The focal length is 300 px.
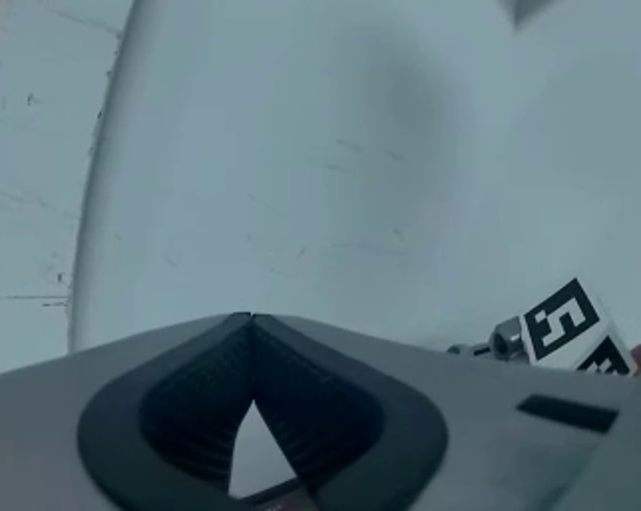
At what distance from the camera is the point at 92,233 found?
25.5 cm

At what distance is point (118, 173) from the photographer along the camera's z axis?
246 millimetres

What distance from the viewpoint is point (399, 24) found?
397mm

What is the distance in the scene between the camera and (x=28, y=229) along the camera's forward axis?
0.18 metres

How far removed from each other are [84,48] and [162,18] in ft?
0.31

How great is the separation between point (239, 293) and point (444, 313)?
2.415 feet

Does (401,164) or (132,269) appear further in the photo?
(401,164)

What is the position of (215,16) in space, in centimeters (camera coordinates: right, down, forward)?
(-9.9, -24.2, 23.0)

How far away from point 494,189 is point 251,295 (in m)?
0.74

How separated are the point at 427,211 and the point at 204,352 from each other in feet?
2.12

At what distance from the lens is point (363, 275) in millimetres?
593

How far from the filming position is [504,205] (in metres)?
0.80

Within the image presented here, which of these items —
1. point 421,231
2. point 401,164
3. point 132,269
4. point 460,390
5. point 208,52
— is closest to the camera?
point 460,390

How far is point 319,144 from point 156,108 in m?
0.22

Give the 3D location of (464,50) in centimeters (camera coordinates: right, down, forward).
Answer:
(33.9, -41.6, 54.5)

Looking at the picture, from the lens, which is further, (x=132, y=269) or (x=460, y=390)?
(x=132, y=269)

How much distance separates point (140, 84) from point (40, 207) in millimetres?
149

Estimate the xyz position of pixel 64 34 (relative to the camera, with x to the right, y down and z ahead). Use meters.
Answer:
(-0.187, -0.155, 0.129)

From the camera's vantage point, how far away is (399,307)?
0.75 meters

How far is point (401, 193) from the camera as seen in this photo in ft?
1.86

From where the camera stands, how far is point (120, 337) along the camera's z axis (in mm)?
332

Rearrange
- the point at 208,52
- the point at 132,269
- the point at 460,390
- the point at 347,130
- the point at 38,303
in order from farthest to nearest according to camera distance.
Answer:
1. the point at 347,130
2. the point at 132,269
3. the point at 208,52
4. the point at 38,303
5. the point at 460,390

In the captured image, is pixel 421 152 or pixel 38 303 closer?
pixel 38 303
